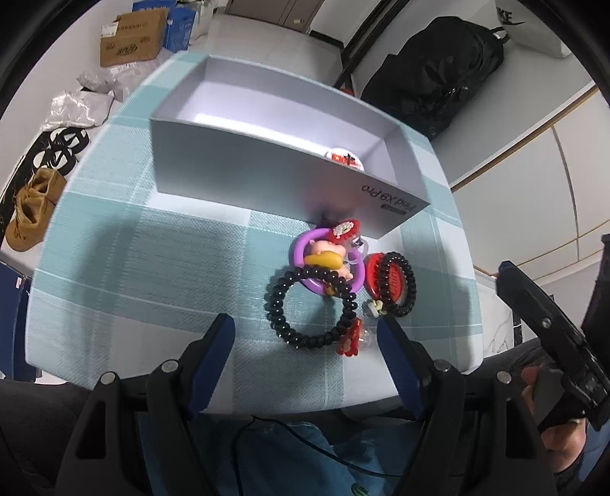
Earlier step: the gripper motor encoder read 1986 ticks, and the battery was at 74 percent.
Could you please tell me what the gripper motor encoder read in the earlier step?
The gripper motor encoder read 1986 ticks.
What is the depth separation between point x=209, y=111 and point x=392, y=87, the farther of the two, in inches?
Roughly 10 inches
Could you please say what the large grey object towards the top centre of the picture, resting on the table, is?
It is an open box with a white inside.
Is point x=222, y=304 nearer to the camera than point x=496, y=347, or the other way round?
Point x=222, y=304
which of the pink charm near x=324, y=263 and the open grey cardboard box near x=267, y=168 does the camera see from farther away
The pink charm
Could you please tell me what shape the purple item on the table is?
A round ring.
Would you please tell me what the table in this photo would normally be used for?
A table is normally used for holding things on its flat top.
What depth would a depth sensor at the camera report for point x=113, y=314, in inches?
Roughly 4 inches
